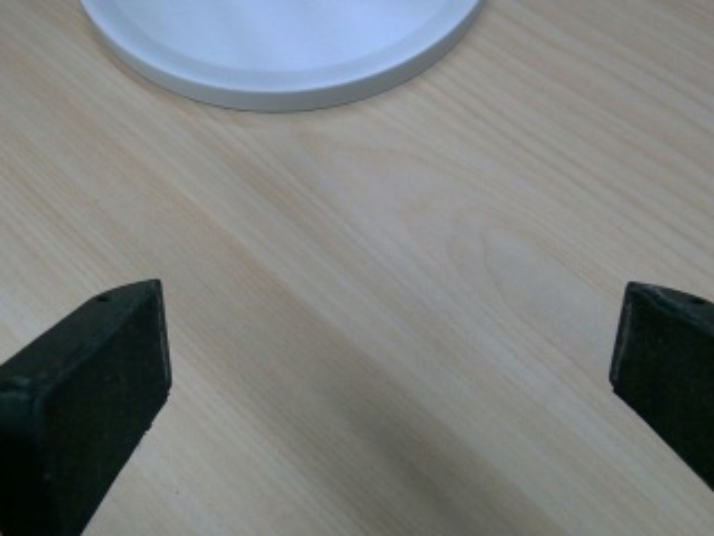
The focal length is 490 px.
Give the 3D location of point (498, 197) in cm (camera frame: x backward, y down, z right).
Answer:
(-19.6, -2.8, 5.7)

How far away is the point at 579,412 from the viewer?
16.8 centimetres

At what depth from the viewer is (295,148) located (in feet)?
0.661

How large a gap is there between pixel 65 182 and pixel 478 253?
168 millimetres

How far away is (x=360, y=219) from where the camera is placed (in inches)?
7.52

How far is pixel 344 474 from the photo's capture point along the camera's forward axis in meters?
0.160

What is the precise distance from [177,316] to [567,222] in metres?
0.154

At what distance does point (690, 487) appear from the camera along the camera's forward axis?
0.161 meters

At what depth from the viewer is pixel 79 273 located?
182 mm

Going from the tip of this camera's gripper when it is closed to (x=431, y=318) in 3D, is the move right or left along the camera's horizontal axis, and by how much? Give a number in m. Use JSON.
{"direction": "right", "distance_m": 0.021}

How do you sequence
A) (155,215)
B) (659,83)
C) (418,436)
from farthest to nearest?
1. (659,83)
2. (155,215)
3. (418,436)

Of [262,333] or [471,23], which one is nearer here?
[262,333]

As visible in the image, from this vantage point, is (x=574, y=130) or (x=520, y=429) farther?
(x=574, y=130)

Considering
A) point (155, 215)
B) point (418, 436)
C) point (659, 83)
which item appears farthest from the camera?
point (659, 83)

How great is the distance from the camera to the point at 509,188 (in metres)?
0.197

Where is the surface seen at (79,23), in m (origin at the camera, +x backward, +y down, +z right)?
(-0.223, -0.115, -0.130)

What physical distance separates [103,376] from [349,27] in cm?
19.0

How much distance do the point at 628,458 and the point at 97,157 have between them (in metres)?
0.230

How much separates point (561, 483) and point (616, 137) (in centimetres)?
14.1

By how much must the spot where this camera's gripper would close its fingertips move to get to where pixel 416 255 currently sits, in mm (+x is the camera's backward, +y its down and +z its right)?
(-74, -11, 16)

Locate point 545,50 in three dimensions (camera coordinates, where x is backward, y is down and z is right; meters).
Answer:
(-0.221, -0.099, 0.086)

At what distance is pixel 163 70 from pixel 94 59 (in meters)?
0.042

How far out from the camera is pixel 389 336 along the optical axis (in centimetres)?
17.6

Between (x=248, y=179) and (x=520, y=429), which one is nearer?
(x=520, y=429)

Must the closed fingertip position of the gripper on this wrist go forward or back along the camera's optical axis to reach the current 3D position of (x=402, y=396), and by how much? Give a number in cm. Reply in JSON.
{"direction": "forward", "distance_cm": 5.6}

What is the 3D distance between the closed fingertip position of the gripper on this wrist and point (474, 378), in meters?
0.076

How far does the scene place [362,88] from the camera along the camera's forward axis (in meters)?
0.205
